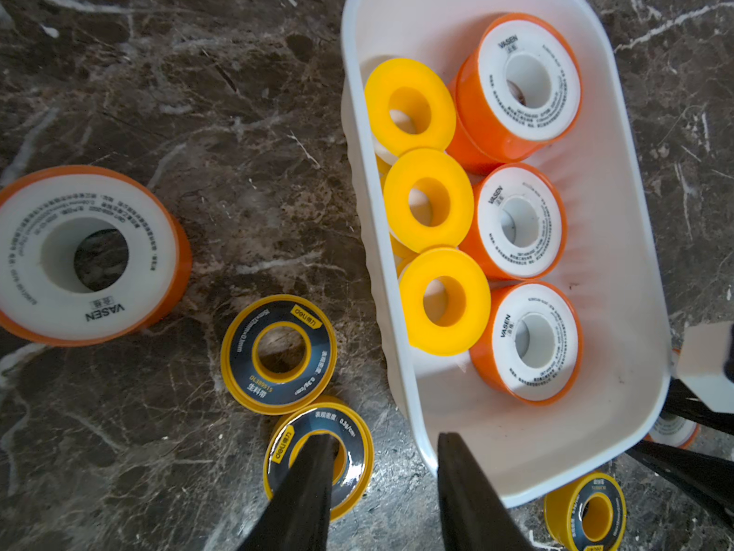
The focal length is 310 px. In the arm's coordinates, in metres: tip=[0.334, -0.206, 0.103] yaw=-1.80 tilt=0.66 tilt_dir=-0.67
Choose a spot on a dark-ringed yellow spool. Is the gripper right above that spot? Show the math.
Dark-ringed yellow spool: pixel (351, 456)
Going straight down, the gripper lands at: (332, 381)
Offset right in the image ≈ 0.008 m
Offset up in the image ≈ -0.033 m
Image right, in the arm's axes = (cos(yaw), sin(yaw)) = (cos(-1.80), sin(-1.80)) = (-0.227, -0.974)
Image up, in the arm's axes = (-sin(yaw), cos(yaw)) = (0.974, -0.227)
Move = offset right × image right + offset up × image up = 0.008 × (-0.227, -0.974) + (-0.033) × (0.974, -0.227) = (-0.034, 0.000) m
New position = tip + move = (0.334, -0.206) + (-0.034, 0.000) = (0.300, -0.206) m
Distance to move = √((-0.034)² + 0.000²) = 0.034 m
Lined up (within 0.02 m)? 0.034 ≥ 0.02, so no
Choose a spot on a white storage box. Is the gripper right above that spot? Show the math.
White storage box: pixel (608, 233)
Going straight down, the gripper lands at: (332, 381)
Offset right in the image ≈ 0.162 m
Offset up in the image ≈ 0.083 m
Image right, in the arm's axes = (cos(yaw), sin(yaw)) = (cos(-1.80), sin(-1.80)) = (-0.227, -0.974)
Image up, in the arm's axes = (-sin(yaw), cos(yaw)) = (0.974, -0.227)
Move = offset right × image right + offset up × image up = 0.162 × (-0.227, -0.974) + 0.083 × (0.974, -0.227) = (0.044, -0.177) m
New position = tip + move = (0.334, -0.206) + (0.044, -0.177) = (0.378, -0.383) m
Distance to move = √(0.044² + (-0.177)²) = 0.182 m
Lined up (within 0.02 m)? 0.182 ≥ 0.02, so no
